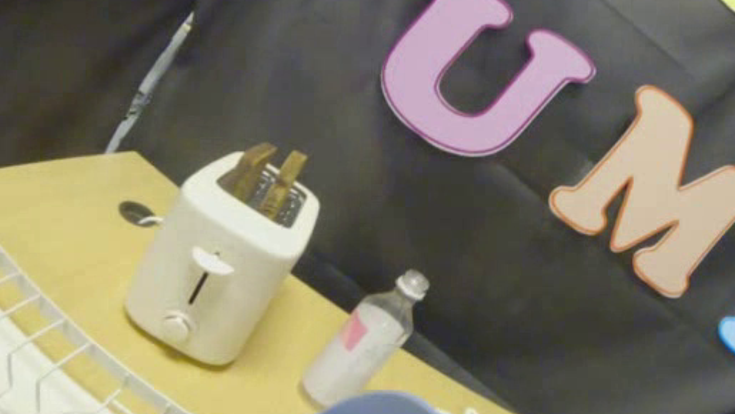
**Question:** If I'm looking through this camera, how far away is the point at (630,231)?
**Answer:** 28.2 in

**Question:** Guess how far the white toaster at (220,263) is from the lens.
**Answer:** 15.2 in

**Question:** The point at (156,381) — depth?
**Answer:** 14.9 in

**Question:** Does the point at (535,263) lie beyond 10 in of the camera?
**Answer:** yes

